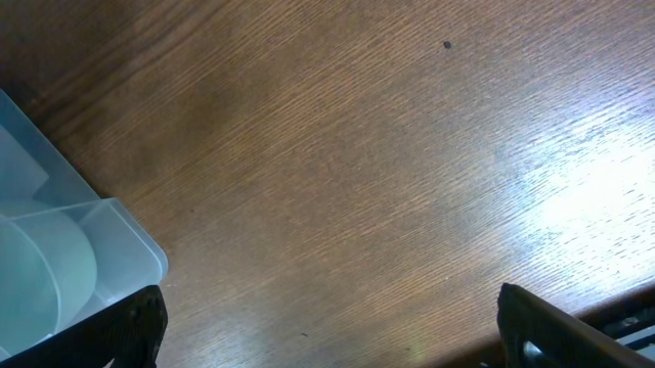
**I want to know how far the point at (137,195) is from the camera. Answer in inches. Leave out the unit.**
10.0

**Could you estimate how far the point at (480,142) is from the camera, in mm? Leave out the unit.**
217

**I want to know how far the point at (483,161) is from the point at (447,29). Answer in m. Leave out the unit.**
0.087

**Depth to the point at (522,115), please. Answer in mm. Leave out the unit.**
210

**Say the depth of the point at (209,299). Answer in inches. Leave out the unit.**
10.5

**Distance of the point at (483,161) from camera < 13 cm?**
No

